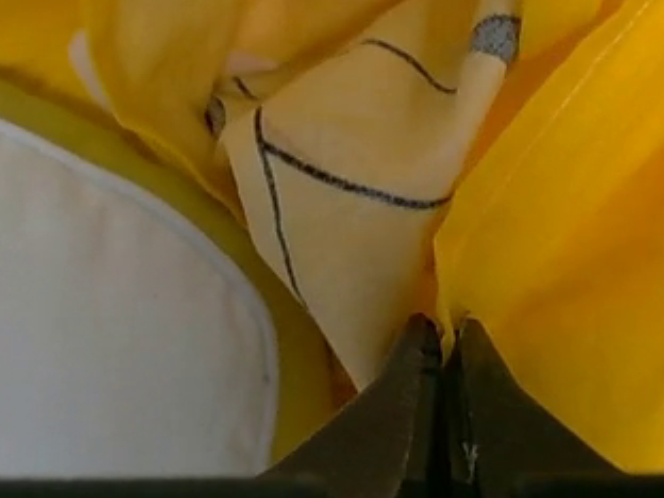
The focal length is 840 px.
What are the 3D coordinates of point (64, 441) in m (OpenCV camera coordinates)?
(-0.066, 0.048, 0.225)

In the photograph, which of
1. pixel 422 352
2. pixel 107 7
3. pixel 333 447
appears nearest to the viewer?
pixel 333 447

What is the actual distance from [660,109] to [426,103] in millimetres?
47

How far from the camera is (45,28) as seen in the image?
19.5 cm

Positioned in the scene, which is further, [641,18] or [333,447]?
[641,18]

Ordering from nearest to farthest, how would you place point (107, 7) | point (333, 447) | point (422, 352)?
point (333, 447), point (422, 352), point (107, 7)

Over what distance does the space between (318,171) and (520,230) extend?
0.129ft

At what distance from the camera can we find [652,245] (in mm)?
168

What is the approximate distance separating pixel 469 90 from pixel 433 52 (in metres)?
0.017

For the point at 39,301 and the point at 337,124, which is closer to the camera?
the point at 337,124

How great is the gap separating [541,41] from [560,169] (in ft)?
0.078

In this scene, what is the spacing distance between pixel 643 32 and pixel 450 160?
0.043 meters

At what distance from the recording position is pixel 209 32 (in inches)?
7.11

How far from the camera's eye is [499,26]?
5.77 inches

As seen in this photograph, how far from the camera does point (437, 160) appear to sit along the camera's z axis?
14.8 cm

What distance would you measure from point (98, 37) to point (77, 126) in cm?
2.7

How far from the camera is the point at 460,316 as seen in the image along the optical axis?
150 millimetres

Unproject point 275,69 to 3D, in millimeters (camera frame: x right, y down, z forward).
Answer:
(-12, -40, 187)

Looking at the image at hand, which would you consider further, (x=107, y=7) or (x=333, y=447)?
(x=107, y=7)

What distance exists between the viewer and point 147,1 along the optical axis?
175 mm

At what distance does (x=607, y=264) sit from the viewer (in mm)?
167

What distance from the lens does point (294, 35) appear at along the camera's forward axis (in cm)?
18.5

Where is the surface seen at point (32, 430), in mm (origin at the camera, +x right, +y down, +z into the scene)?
(-74, 46, 226)
